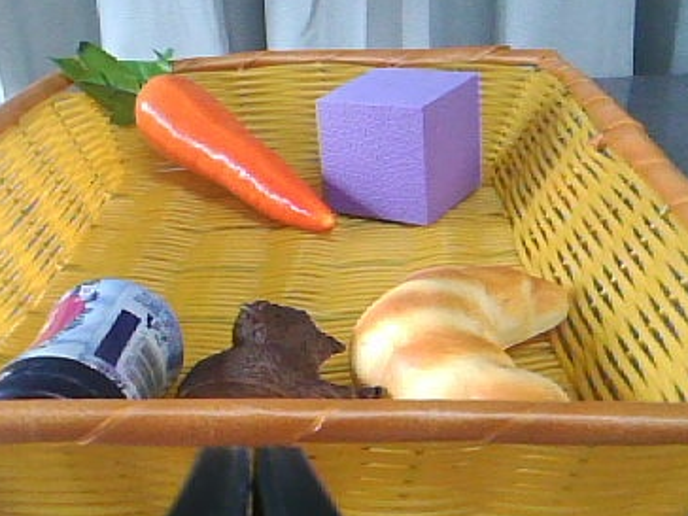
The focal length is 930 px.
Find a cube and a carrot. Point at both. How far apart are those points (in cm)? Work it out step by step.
Cube: pixel (399, 129), depth ≈ 43.6 cm
Carrot: pixel (182, 120), depth ≈ 48.4 cm
Offset across the image ≈ 10.6 cm
Depth offset = 48.4 − 43.6 = 4.8 cm
Total distance = √(offset across the image² + depth offset²) = √(10.6² + 4.8²) = 11.6 cm
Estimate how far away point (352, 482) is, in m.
0.22
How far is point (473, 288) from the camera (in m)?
0.32
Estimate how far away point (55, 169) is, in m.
0.47
